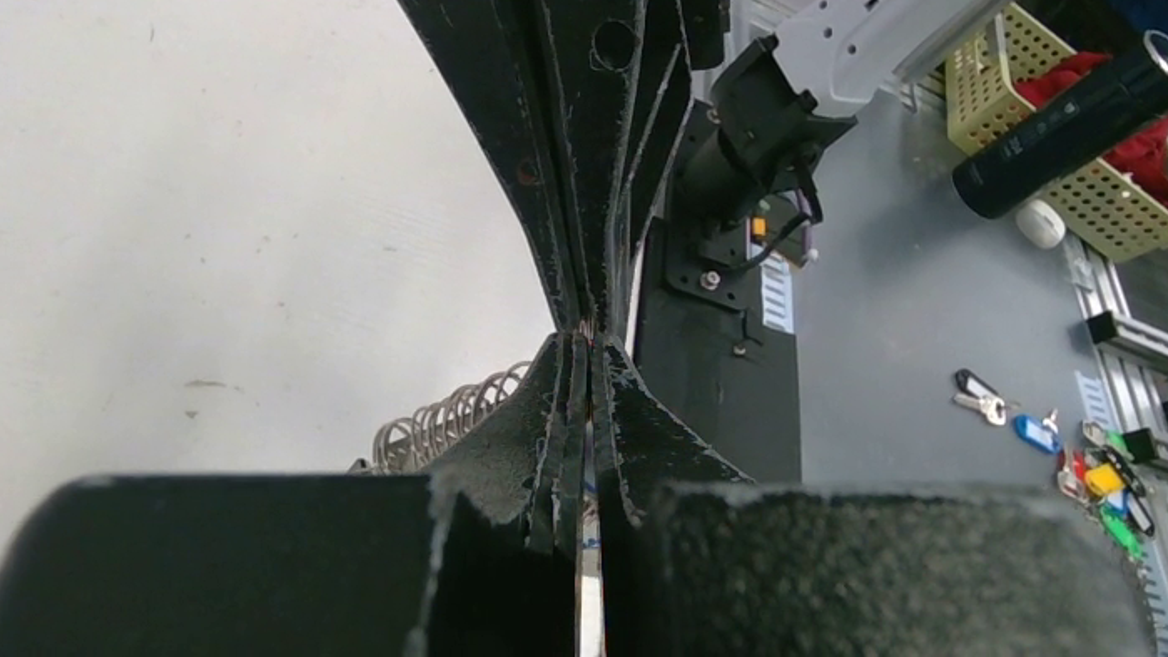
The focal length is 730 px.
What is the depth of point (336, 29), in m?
0.51
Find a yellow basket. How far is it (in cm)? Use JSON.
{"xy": [1117, 218], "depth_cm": 78.1}
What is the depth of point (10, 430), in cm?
32.1
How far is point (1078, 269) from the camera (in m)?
0.78
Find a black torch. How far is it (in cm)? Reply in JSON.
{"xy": [1147, 81], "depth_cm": 59.9}
